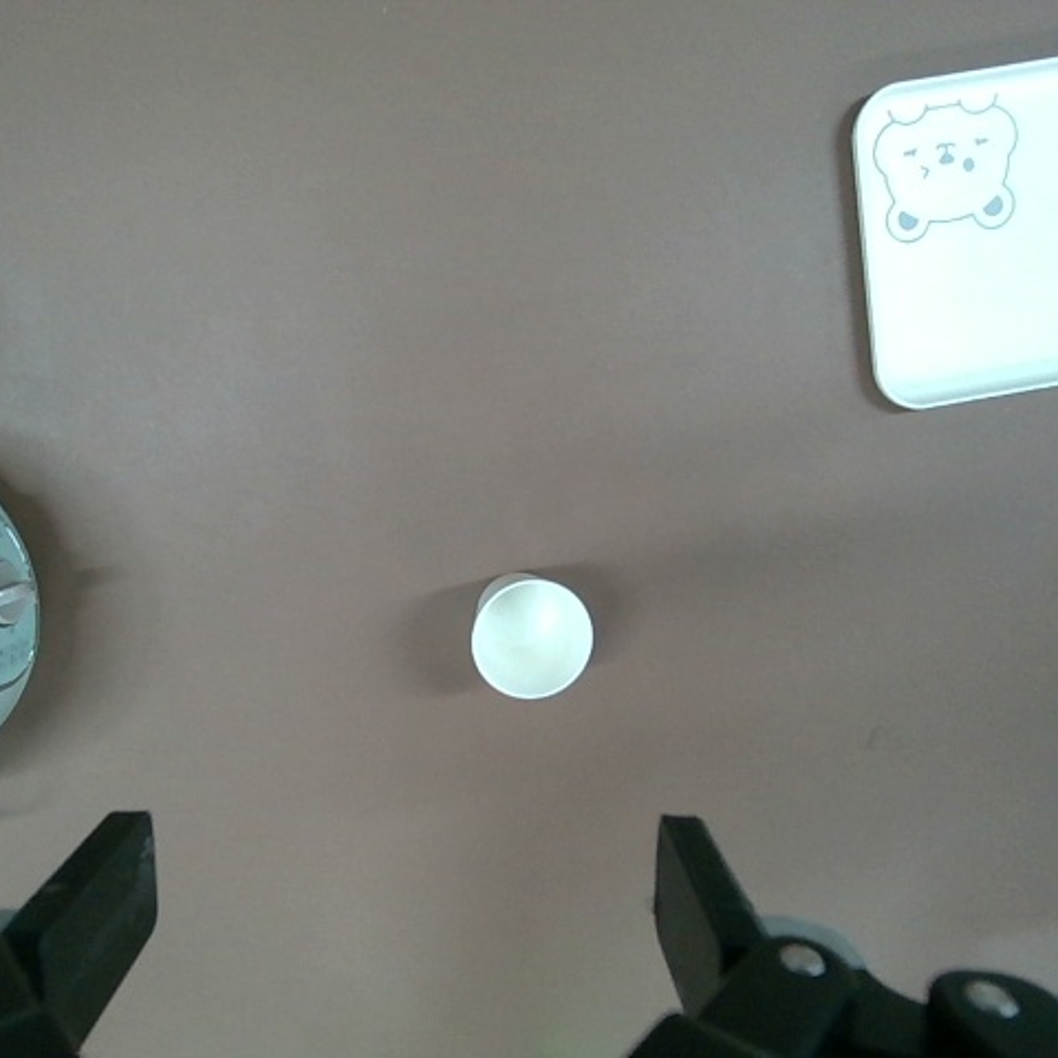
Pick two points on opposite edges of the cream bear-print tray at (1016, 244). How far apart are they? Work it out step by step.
Actual size ≈ 22.3 cm
Opposite edges: (1001, 67), (1030, 390)
Size in pixels = √((1030 − 1001)² + (390 − 67)²) = 324 px
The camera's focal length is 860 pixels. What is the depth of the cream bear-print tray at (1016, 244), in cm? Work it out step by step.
Depth = focal length × actual size / size in pixels = 860 × 22.3 / 324 = 59.2 cm
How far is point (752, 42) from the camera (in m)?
0.575
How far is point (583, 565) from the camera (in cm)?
62.1
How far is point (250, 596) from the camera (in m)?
0.612
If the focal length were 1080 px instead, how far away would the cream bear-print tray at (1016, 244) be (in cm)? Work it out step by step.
Depth = focal length × actual size / size in pixels = 1080 × 22.3 / 324 = 74.3 cm
